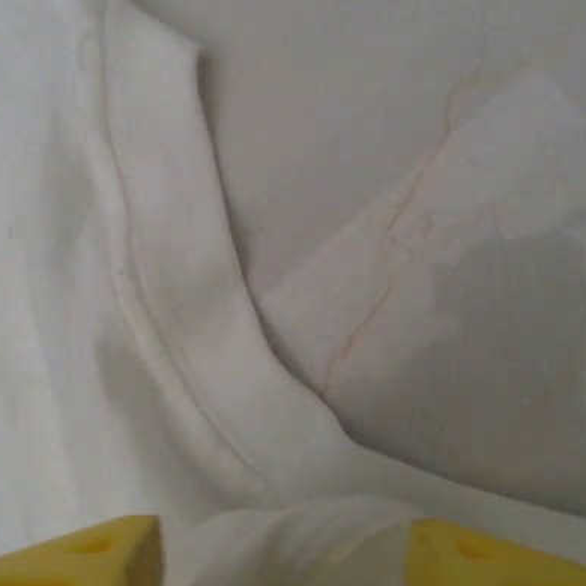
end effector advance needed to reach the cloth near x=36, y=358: 6.3 cm
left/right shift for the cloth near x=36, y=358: 6.4 cm left
